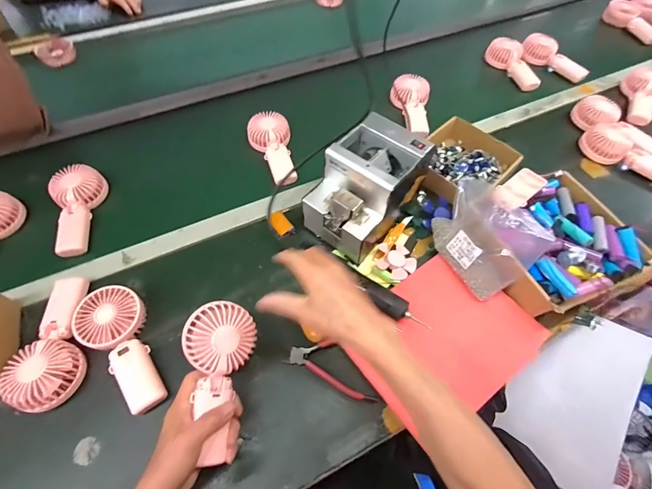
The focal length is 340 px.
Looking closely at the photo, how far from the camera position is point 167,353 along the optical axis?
487 millimetres

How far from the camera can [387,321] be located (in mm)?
375

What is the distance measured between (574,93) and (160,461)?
1.063 metres

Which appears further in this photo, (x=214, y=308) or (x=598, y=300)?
(x=598, y=300)

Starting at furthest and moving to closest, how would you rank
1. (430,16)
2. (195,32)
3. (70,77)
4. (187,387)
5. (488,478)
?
(430,16)
(195,32)
(70,77)
(187,387)
(488,478)

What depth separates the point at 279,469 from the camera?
430mm

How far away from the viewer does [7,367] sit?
0.437 metres

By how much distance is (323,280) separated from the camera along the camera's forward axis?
37.2 centimetres

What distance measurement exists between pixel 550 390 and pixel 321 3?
1217 millimetres

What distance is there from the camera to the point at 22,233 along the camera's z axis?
0.606m

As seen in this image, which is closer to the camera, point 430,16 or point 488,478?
point 488,478

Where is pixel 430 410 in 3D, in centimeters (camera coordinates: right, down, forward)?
(10.5, 16.6, 34.2)

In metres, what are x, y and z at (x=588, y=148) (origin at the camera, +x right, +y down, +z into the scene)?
(0.535, -0.194, 0.693)

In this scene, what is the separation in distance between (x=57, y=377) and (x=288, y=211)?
1.340 feet

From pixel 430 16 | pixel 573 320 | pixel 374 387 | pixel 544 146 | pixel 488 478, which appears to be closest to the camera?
pixel 488 478

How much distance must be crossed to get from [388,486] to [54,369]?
50.6 cm

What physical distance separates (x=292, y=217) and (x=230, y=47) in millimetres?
773

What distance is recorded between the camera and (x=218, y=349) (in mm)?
409

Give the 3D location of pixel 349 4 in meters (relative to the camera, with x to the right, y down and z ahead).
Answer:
(0.076, -0.776, 1.099)

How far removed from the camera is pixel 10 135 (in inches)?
26.71

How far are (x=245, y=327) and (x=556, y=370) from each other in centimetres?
64.6

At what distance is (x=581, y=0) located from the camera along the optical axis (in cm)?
105.8

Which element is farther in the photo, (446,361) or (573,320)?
(573,320)
